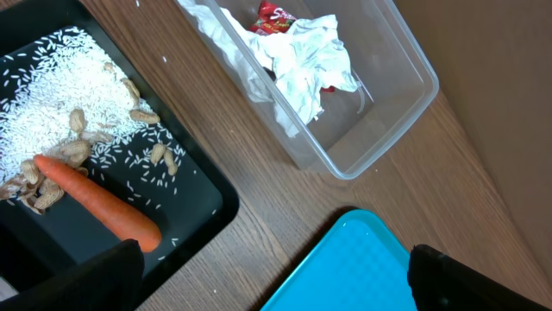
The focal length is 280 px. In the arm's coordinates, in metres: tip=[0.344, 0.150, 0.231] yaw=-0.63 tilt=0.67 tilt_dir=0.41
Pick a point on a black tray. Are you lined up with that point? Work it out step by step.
Black tray: pixel (50, 242)
Going straight down, the gripper lands at: (196, 207)
Gap right in the picture ≈ -0.134 m
Gap up in the picture ≈ -0.030 m
Picture right, in the arm's axes = (cos(yaw), sin(yaw)) = (cos(-0.63), sin(-0.63)) = (0.808, -0.589)
Picture up, in the arm's axes = (-sin(yaw), cos(yaw)) = (0.589, 0.808)
Move = gap right · picture right + gap up · picture up = -0.134 · (0.808, -0.589) + (-0.030) · (0.589, 0.808) = (-0.126, 0.055) m
Goal = tip + move = (0.344, 0.150) + (-0.126, 0.055) = (0.218, 0.205) m
Distance to move = √((-0.126)² + 0.055²) = 0.137 m
Lined up (within 0.02 m)? 0.137 ≥ 0.02, so no
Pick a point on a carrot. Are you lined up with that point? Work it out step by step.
Carrot: pixel (122, 218)
Going straight down, the gripper lands at: (196, 207)
Gap right in the picture ≈ -0.071 m
Gap up in the picture ≈ -0.007 m
Picture right, in the arm's axes = (cos(yaw), sin(yaw)) = (cos(-0.63), sin(-0.63)) = (0.808, -0.589)
Picture up, in the arm's axes = (-sin(yaw), cos(yaw)) = (0.589, 0.808)
Move = gap right · picture right + gap up · picture up = -0.071 · (0.808, -0.589) + (-0.007) · (0.589, 0.808) = (-0.061, 0.036) m
Goal = tip + move = (0.344, 0.150) + (-0.061, 0.036) = (0.283, 0.186) m
Distance to move = √((-0.061)² + 0.036²) = 0.071 m
Lined up (within 0.02 m)? 0.071 ≥ 0.02, so no
